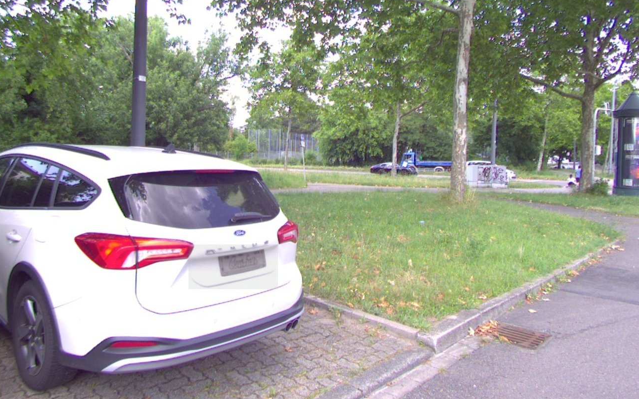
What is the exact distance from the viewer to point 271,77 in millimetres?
44565

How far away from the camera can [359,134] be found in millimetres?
63349

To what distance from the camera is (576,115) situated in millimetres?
56552

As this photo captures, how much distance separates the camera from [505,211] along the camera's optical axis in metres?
12.0

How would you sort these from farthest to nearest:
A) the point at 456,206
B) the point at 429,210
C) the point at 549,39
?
the point at 549,39 > the point at 456,206 > the point at 429,210

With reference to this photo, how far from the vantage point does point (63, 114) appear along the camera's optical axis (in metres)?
18.6

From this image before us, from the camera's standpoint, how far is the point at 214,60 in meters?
26.3

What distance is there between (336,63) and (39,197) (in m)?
35.1

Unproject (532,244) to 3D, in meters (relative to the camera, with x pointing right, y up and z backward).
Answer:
(3.20, -0.64, -8.02)

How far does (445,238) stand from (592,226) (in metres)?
4.49

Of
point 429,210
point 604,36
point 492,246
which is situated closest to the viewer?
point 492,246

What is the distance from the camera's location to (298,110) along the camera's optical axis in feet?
131

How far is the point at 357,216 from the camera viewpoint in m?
10.1

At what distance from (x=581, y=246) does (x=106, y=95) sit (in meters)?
24.0

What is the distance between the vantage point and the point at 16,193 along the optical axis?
3554mm

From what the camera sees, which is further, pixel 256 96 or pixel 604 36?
pixel 256 96

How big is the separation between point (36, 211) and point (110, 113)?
74.0 feet

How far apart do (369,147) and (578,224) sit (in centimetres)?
5432

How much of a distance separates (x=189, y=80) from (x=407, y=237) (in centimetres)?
2108

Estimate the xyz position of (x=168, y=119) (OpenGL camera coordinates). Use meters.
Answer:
(-7.43, 3.78, -23.46)

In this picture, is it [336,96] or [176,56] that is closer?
[176,56]

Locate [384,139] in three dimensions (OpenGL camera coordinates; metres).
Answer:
(8.25, 7.46, -64.74)

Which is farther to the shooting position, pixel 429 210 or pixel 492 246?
pixel 429 210
